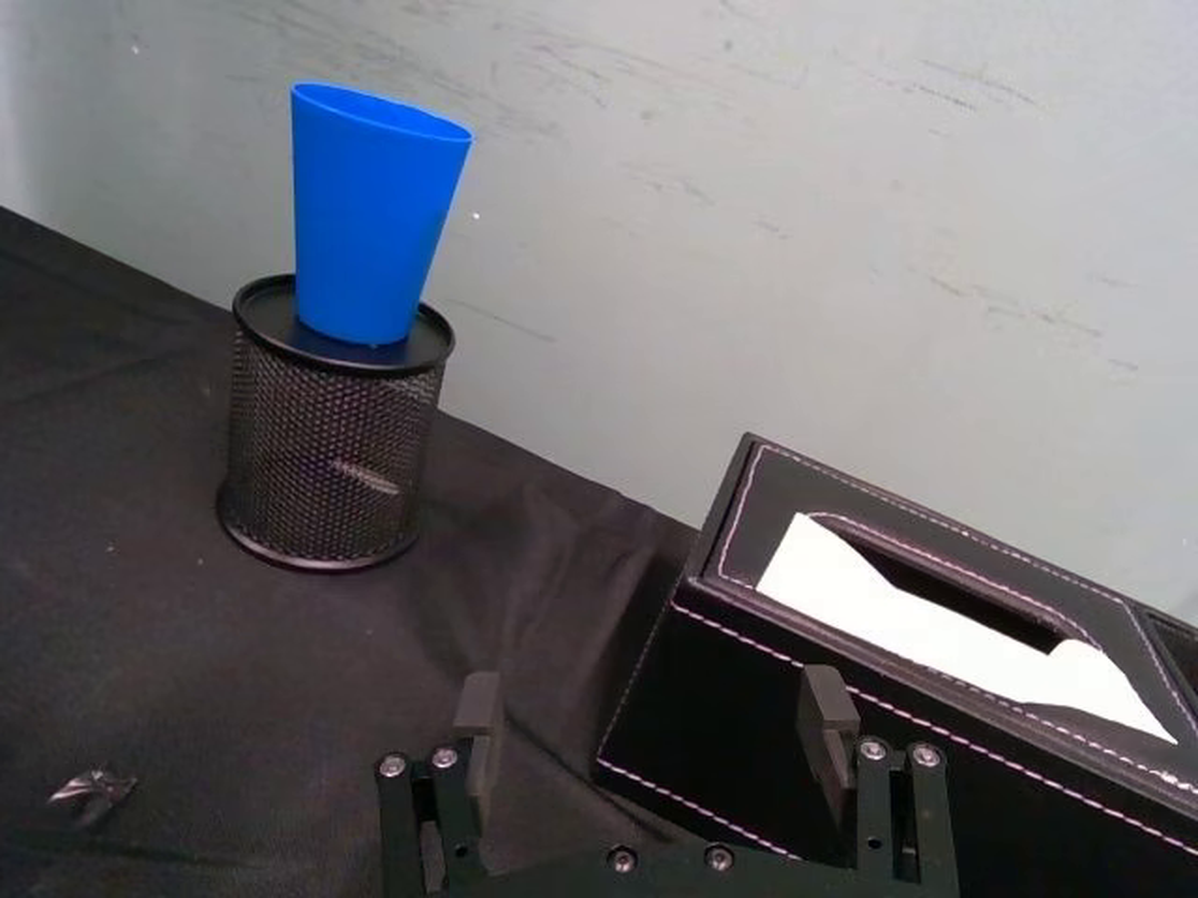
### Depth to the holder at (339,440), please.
271mm

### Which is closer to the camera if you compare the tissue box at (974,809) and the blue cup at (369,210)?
the tissue box

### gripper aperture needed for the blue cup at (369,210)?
50mm

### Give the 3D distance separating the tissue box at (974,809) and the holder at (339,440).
238mm

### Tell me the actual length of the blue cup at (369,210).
93mm

